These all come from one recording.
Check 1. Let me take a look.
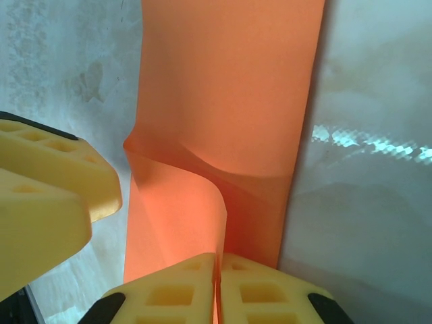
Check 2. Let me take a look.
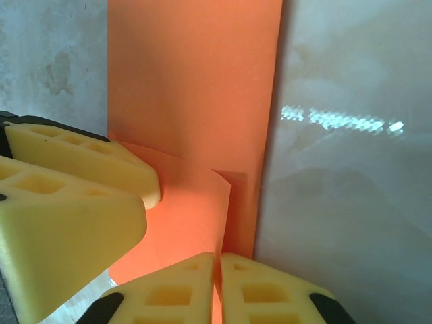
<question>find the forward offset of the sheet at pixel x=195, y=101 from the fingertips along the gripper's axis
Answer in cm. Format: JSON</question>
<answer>{"answer_cm": 2.5}</answer>
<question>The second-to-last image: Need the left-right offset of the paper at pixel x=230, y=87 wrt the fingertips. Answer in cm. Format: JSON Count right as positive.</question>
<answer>{"right_cm": 0.4}</answer>
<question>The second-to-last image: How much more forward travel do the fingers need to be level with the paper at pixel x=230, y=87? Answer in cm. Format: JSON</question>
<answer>{"answer_cm": 2.9}</answer>
